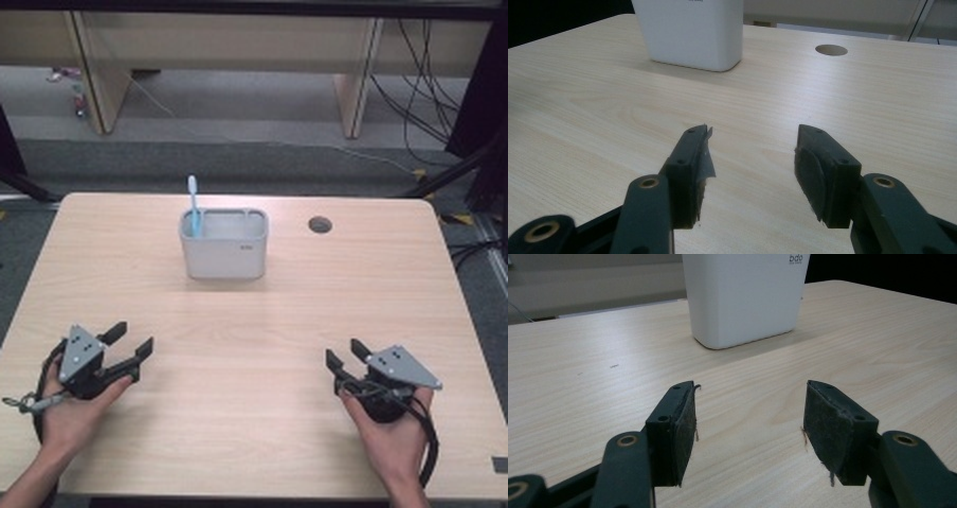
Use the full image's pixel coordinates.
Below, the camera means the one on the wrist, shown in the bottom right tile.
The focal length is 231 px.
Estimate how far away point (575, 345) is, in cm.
28.2
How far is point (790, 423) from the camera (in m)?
0.179
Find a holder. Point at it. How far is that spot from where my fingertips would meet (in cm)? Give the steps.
Where the fingertips would meet: at (752, 396), depth ≈ 11.4 cm
Holder: at (743, 295), depth ≈ 24.9 cm
Ahead = object depth − fingertip depth = 24.9 − 11.4 = 13.5 cm
Right of the fingertips ≈ 0.2 cm
Down from the fingertips ≈ -10.0 cm
Distance = √(ahead² + right² + down²) = √(13.5² + 0.2² + (-10.0)²) = 16.8 cm
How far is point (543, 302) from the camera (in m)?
1.227
